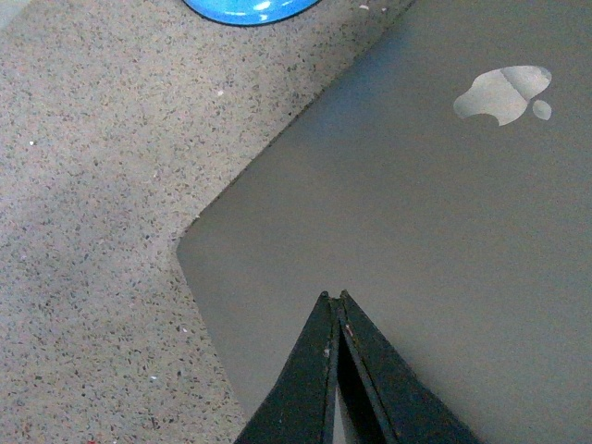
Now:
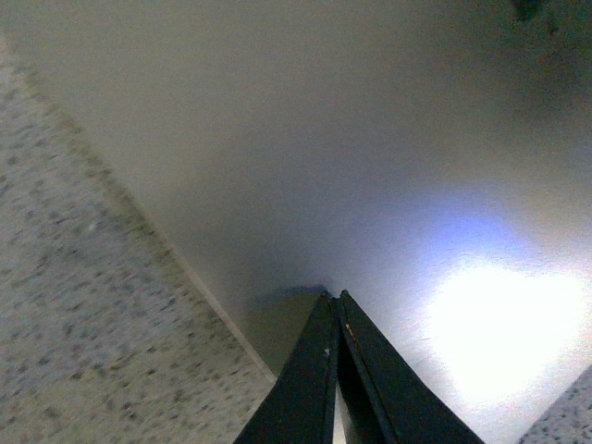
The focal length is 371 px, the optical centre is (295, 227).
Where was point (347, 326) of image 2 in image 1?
on the gripper
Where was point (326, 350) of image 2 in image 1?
on the gripper
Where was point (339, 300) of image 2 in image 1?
on the gripper
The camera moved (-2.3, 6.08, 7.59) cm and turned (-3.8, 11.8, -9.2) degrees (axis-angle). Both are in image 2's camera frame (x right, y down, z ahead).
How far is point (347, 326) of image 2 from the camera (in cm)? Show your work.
Same point in image 1: it moves with the camera, so can't triangulate
Depth ≈ 8.3 cm
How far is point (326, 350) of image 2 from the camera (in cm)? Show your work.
Same point in image 1: it moves with the camera, so can't triangulate
Depth ≈ 7.5 cm
